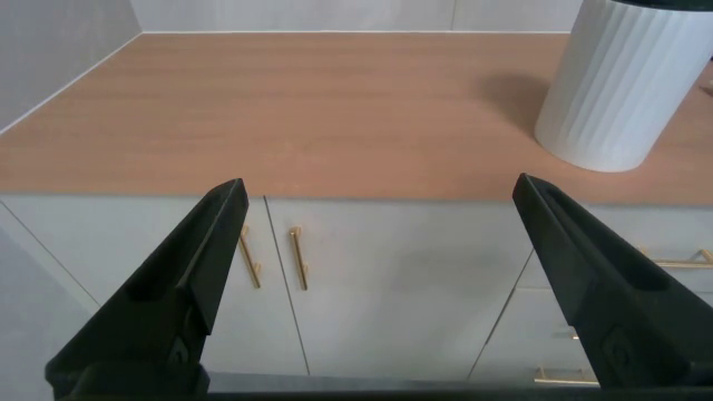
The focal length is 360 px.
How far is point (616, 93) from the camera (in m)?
0.416
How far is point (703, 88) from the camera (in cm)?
67.2
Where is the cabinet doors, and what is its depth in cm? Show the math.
Location: (369, 290)
Endpoints: (290, 288), (510, 291)
Span in pixels = √((510 - 290)² + (291 - 288)²) = 220 px
True span ≈ 39.3 cm
Distance from the camera = focal length · true span / span in pixels = 360 · 39.3 / 220 = 64.3 cm
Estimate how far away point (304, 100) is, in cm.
62.5
